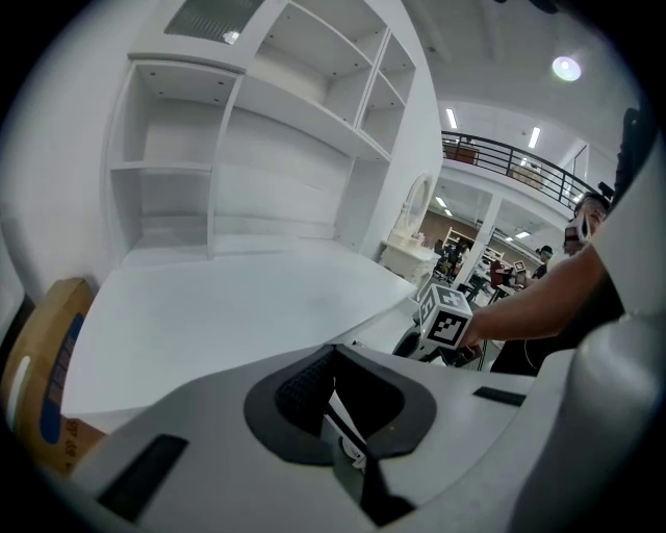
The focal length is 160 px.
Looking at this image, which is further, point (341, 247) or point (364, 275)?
point (341, 247)

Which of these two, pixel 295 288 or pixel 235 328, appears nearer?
pixel 235 328

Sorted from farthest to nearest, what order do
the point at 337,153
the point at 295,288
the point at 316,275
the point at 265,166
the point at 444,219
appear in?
the point at 444,219 > the point at 337,153 > the point at 265,166 > the point at 316,275 > the point at 295,288

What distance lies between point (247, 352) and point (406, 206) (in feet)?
5.73

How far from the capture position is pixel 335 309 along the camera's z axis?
1.219 feet

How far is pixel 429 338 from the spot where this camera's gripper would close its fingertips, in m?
0.19

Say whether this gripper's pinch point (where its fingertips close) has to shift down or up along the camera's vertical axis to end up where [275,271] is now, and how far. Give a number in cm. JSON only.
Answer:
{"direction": "up", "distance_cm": 4.5}

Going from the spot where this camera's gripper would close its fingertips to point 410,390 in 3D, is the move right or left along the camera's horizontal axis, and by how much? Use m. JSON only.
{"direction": "right", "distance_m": 0.023}

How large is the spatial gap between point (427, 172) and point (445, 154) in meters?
3.10

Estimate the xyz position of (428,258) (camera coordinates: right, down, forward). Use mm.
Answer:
(964, -99, 1439)

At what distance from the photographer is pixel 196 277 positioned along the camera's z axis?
12.07 inches

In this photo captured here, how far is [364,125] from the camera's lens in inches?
27.94

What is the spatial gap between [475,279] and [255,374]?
13.852ft

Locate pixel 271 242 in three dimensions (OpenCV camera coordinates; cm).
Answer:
(-25.7, -11.2, 63.4)

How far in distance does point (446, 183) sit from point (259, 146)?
486.9cm

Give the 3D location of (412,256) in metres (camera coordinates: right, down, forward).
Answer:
(0.735, -0.109, 1.347)

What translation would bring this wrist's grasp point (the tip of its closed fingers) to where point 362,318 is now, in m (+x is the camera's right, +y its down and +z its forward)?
(0.066, 0.068, 0.261)

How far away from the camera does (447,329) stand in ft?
0.66

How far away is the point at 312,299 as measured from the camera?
1.253ft

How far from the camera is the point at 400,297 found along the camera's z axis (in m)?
0.53

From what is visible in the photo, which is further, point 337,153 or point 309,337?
point 337,153

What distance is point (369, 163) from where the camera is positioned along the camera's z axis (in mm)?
751

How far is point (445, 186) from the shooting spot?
368.1 cm

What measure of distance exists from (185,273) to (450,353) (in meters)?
0.58

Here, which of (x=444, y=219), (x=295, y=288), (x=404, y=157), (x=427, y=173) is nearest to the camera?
(x=295, y=288)

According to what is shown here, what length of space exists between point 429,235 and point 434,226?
39.3cm

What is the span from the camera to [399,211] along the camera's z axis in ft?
4.91
